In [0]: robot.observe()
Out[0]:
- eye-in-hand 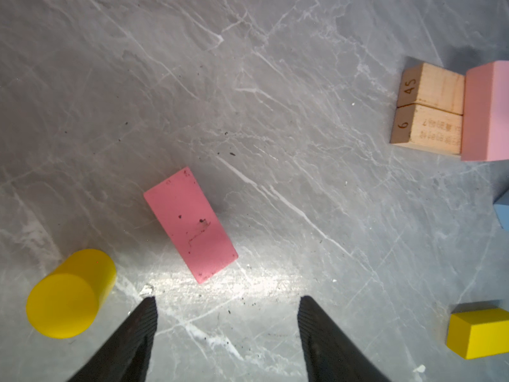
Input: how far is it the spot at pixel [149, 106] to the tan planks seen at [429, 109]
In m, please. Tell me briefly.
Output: Approximately 0.187m.
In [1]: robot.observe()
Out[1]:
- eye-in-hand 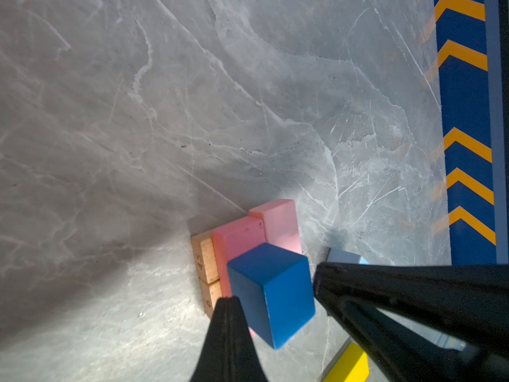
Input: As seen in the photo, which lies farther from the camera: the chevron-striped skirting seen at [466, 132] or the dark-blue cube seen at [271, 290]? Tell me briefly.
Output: The farther one is the chevron-striped skirting.
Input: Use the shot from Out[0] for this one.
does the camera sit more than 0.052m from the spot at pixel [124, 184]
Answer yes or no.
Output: yes
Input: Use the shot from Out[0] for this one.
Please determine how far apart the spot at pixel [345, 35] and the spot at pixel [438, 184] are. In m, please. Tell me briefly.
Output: Around 0.135m.
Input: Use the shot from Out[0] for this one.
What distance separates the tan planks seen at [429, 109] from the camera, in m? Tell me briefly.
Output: Close to 0.163m.
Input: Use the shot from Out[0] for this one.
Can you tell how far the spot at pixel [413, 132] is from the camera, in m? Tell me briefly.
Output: Roughly 0.161m.
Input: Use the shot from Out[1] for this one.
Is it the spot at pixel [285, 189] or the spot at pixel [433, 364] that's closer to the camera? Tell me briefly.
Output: The spot at pixel [433, 364], I think.
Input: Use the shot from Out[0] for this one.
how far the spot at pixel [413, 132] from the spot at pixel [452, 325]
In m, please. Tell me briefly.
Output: Close to 0.172m.
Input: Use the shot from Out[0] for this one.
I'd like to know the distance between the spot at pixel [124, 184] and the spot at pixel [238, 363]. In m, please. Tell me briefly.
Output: It comes to 0.142m.
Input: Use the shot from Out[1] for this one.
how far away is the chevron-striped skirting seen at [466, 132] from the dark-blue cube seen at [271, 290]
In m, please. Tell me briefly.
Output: I'd say 0.617m.
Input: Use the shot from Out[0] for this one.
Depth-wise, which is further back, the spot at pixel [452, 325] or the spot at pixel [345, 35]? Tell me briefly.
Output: I think the spot at pixel [452, 325].
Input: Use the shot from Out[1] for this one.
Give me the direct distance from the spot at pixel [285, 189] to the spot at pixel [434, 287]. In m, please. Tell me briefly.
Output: Roughly 0.110m.
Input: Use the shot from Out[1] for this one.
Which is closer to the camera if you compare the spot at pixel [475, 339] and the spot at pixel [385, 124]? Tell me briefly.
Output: The spot at pixel [475, 339].
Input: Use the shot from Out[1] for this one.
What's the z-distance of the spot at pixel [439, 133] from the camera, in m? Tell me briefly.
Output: Roughly 0.445m.
